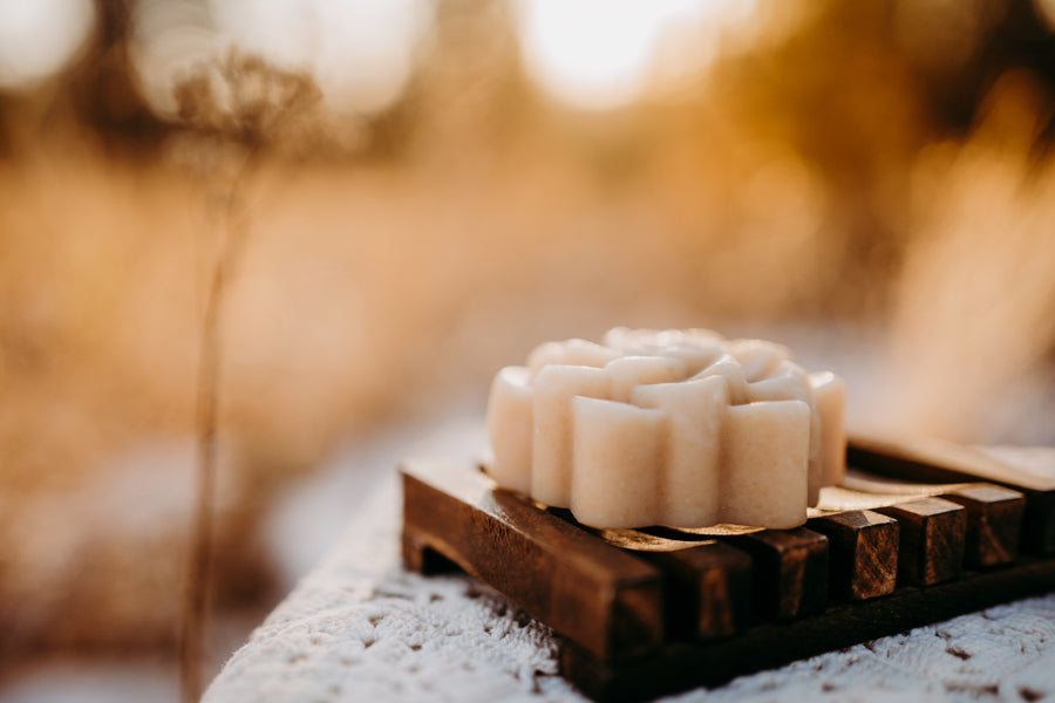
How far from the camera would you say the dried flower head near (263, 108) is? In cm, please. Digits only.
24.8
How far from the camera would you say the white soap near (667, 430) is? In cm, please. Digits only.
15.0
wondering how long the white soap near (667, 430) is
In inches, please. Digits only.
2.7
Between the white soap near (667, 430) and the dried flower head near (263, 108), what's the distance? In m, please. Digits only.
0.174
